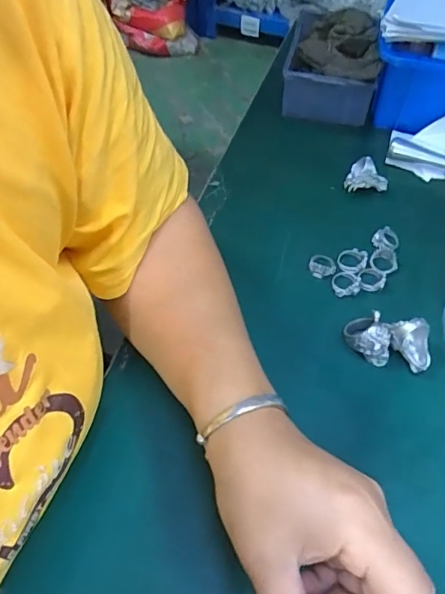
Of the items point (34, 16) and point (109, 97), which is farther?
point (109, 97)

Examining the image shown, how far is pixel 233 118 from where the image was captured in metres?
1.757

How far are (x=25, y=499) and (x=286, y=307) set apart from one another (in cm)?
22.7

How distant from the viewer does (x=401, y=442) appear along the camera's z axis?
31.5 cm

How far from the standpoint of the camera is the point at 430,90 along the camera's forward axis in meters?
0.447

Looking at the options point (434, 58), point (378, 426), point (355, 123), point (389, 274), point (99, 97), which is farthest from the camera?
point (355, 123)

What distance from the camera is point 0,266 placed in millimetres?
185

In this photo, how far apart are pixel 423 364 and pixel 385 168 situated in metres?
0.224

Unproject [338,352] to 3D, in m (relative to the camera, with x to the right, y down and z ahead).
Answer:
(0.088, 0.041, 0.359)

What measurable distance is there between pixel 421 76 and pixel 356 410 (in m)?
0.323

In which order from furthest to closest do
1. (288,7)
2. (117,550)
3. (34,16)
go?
(288,7) > (117,550) > (34,16)

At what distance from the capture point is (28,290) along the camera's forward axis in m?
0.199

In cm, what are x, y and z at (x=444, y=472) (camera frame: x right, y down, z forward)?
(14.2, 11.2, 30.3)

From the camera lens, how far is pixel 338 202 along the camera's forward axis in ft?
1.447

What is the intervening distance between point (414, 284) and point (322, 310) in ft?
0.253

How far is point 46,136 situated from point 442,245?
33.8 centimetres

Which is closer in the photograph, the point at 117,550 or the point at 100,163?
the point at 100,163

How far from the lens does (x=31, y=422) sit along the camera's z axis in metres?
0.231

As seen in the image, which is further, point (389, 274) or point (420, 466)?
point (389, 274)

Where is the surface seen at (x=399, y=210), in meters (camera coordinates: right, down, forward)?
(0.161, -0.079, 0.426)

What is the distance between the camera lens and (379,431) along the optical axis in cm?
32.1

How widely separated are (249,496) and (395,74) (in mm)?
411

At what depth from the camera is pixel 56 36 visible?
0.174m
